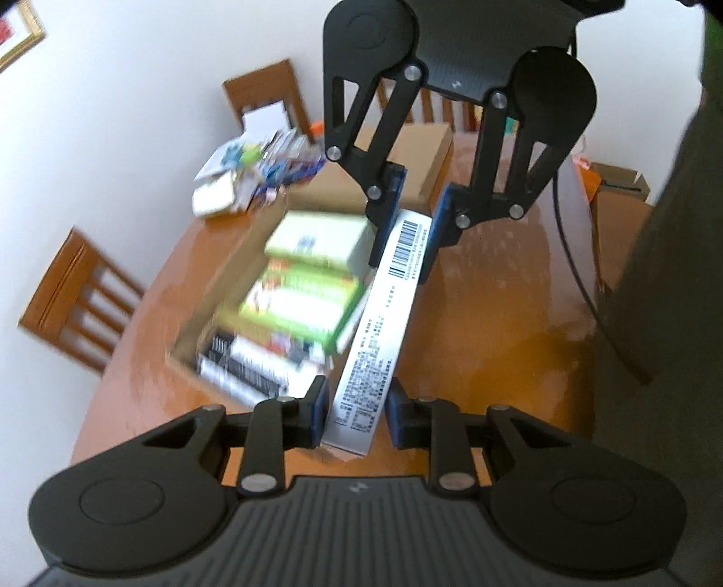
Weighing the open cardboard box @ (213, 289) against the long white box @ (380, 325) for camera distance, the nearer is the long white box.
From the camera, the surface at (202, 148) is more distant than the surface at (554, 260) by 905 mm.
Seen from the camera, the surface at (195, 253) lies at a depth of 651 mm.
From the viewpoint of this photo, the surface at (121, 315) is 1032 mm away.
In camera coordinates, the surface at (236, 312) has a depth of 398 mm.
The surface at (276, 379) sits 340 mm from the camera.
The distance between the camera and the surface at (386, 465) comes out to 315 mm.
